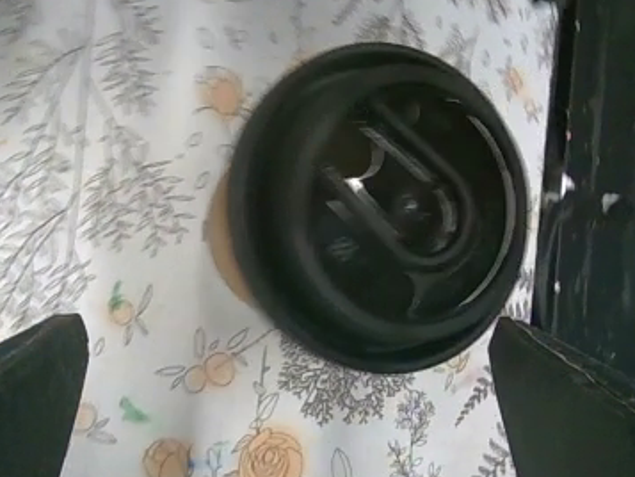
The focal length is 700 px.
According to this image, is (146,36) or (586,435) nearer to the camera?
(586,435)

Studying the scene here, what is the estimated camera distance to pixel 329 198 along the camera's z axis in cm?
16.8

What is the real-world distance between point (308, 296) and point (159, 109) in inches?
4.83

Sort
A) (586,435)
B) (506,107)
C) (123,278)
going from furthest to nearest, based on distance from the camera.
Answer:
(506,107)
(123,278)
(586,435)

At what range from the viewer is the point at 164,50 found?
0.853 ft

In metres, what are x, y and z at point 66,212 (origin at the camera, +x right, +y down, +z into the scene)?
(-0.088, -0.009, 0.243)

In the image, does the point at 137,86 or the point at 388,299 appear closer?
the point at 388,299

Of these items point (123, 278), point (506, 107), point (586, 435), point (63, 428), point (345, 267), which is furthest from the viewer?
point (506, 107)

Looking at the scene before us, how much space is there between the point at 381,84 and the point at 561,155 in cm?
18.6

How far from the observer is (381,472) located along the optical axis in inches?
11.13

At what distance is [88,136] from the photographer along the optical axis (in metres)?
0.248

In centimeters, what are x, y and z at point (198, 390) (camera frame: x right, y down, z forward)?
(-4.4, 5.6, 25.7)

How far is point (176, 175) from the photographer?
259 millimetres

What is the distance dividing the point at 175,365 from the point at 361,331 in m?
0.107

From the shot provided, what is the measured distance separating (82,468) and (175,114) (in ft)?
0.432

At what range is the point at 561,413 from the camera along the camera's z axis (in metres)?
0.112

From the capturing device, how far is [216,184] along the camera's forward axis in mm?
264

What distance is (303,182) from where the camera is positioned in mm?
164

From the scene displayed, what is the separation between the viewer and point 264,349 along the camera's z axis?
26.7cm

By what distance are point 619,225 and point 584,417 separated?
26.1 cm

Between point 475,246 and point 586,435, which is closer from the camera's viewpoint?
point 586,435

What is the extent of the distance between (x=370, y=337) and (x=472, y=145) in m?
0.058

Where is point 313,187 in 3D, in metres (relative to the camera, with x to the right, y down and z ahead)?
(-0.001, -0.012, 0.166)
